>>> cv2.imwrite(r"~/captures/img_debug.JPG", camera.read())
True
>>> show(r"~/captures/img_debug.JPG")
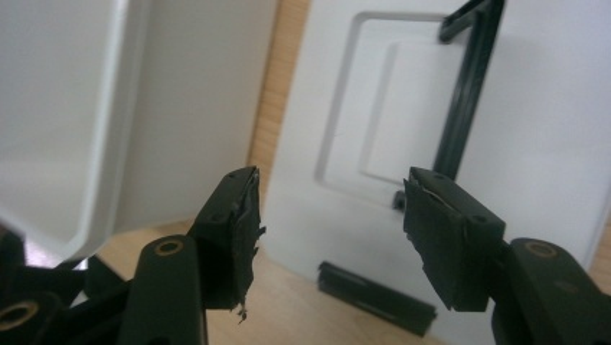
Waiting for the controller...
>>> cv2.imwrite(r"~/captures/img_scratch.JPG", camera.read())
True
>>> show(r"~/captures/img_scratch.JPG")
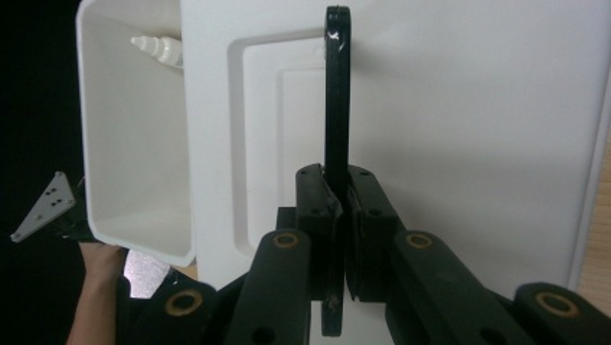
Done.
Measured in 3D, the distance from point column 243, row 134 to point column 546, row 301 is fourteen centimetres.
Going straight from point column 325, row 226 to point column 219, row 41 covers twelve centimetres.
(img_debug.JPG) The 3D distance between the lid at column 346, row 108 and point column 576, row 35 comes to twelve centimetres.
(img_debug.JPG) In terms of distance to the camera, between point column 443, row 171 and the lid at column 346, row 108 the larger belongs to the lid at column 346, row 108.
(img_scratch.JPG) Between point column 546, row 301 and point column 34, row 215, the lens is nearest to point column 546, row 301.
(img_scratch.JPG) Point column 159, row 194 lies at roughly thirty-nine centimetres from the camera.
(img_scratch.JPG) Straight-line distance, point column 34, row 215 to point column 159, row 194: fifteen centimetres.
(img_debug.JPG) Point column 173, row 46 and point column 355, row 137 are eleven centimetres apart.
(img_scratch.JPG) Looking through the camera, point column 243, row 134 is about seventeen centimetres away.
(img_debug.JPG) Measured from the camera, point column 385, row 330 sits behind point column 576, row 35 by six centimetres.
